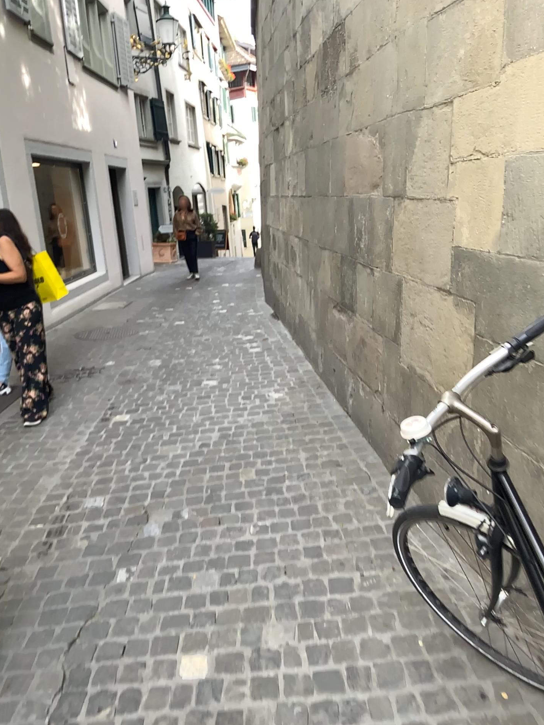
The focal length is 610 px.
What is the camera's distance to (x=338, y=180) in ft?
12.4

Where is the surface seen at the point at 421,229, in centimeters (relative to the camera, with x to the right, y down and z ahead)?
(62, -56, 255)

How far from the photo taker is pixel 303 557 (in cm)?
252

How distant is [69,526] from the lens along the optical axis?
2.97 meters

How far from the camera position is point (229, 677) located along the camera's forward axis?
1948 millimetres

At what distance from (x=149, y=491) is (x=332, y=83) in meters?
2.68

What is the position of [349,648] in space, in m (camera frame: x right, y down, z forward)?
(0.25, 0.94, 2.02)

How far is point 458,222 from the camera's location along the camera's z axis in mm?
2212

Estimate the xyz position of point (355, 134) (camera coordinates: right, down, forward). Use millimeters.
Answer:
(451, -1232, 3300)

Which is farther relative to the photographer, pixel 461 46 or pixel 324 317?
pixel 324 317

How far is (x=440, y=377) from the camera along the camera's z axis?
8.01 feet

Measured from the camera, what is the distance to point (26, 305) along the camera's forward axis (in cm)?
428

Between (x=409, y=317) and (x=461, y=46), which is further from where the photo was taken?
(x=409, y=317)

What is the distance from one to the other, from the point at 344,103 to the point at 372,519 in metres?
2.32

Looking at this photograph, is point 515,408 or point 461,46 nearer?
point 515,408

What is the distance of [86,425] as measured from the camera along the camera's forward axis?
423cm

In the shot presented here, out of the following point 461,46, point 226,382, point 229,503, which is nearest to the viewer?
point 461,46

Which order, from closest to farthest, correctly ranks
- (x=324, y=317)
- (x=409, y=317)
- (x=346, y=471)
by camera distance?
1. (x=409, y=317)
2. (x=346, y=471)
3. (x=324, y=317)

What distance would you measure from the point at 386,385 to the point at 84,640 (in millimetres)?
1782

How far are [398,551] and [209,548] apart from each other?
1076mm

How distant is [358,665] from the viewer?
1.95 m

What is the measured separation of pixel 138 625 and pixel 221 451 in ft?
4.79

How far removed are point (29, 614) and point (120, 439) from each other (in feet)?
5.35
